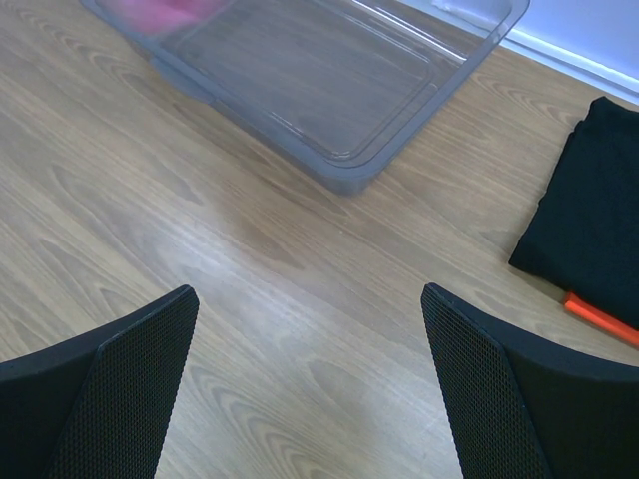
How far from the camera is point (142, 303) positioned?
0.38 meters

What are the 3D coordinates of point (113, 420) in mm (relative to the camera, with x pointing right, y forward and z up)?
(-49, 92, -42)

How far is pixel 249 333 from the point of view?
366mm

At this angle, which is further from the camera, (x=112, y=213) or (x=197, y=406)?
(x=112, y=213)

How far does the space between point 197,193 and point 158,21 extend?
0.29 m

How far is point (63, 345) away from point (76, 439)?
23 mm

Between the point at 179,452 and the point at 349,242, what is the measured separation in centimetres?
24.0

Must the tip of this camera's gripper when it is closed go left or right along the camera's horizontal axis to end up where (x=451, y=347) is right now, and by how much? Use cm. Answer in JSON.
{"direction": "right", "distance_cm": 4.4}

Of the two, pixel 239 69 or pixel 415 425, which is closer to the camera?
pixel 415 425

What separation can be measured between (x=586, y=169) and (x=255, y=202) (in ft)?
1.09

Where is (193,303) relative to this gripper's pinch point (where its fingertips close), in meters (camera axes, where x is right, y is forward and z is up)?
(-0.043, -0.001, -0.004)

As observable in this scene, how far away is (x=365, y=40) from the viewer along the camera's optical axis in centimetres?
50.7

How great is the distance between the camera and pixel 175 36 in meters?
0.53

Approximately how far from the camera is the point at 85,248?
41.1 cm

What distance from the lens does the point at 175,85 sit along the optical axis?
1.621 feet

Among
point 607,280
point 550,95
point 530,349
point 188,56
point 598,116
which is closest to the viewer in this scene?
point 530,349

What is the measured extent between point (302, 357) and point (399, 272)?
0.400ft

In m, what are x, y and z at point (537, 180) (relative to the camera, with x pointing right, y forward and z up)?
(0.228, 0.413, 0.066)

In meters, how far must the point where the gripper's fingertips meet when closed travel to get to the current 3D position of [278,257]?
0.25

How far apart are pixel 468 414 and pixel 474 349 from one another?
2.0cm

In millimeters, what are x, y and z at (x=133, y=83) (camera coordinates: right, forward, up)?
(-241, 500, 204)

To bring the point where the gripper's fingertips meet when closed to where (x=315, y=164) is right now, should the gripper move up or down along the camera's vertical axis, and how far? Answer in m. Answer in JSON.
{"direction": "up", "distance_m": 0.088}

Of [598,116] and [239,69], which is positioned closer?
[598,116]

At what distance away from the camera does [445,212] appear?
1.326 ft

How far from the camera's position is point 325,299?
14.74 inches

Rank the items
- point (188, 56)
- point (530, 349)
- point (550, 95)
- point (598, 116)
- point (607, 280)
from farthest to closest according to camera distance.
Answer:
1. point (188, 56)
2. point (550, 95)
3. point (598, 116)
4. point (607, 280)
5. point (530, 349)

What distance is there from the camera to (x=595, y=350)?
1.123 feet
